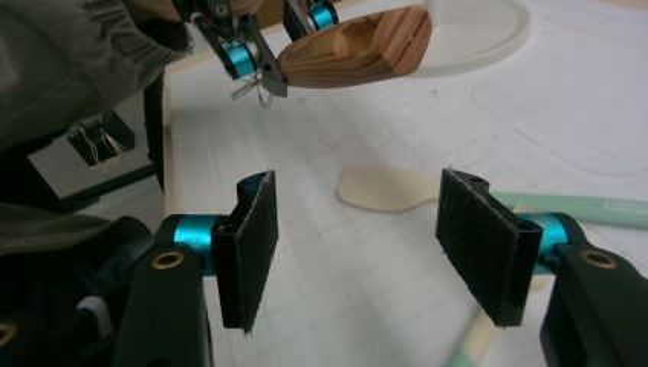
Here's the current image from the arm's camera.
The point at (584, 92) and the point at (333, 331): which is further from the camera? Reply in plain English.
I think the point at (584, 92).
what is distance between the point at (333, 331) and the mint-handled cream spatula at pixel (398, 188)
Reply in plain English.
That's roughly 11 cm.
Estimate depth: the mint-handled cream spatula at pixel (398, 188). Reply in plain English.
24 cm from the camera.
Find the real distance, not the image one, between the point at (274, 138) and the point at (584, 92). Reply in plain English.
27 cm or so.
Would you say the point at (251, 309) lies more than 4 cm from where the camera is? Answer yes or no.
yes
